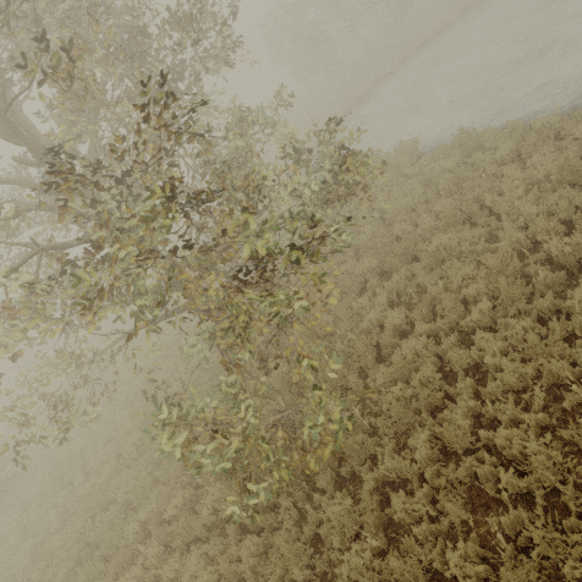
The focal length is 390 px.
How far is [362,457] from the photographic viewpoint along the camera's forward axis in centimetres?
732

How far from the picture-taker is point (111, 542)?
919 centimetres

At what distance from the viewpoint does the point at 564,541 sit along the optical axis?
510cm

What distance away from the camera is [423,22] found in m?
27.7

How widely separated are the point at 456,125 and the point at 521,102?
217 cm

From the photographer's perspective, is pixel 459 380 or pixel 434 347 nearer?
pixel 459 380

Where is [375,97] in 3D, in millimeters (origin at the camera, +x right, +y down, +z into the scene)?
(5116, -11901, 23593)

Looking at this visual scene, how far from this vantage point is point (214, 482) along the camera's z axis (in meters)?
9.05

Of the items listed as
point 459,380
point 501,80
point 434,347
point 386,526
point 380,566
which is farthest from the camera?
point 501,80

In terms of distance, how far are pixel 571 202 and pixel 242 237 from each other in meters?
6.74

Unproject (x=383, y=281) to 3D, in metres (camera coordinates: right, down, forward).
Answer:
(2.39, -0.29, 10.53)

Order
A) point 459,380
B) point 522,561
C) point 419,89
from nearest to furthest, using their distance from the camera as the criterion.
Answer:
point 522,561
point 459,380
point 419,89

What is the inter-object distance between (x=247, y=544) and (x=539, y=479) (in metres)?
4.85

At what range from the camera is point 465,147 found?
11.6m

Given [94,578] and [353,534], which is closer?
[353,534]

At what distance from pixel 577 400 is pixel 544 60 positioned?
13588 mm

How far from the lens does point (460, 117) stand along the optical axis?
15.0 meters

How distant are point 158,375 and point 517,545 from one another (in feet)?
39.8

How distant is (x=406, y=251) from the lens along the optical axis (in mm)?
10184

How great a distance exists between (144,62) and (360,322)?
7.83 m

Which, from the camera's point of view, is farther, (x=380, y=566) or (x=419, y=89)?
(x=419, y=89)

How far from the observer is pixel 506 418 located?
6.10 m

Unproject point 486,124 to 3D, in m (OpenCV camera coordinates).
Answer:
(6.46, -5.63, 13.25)
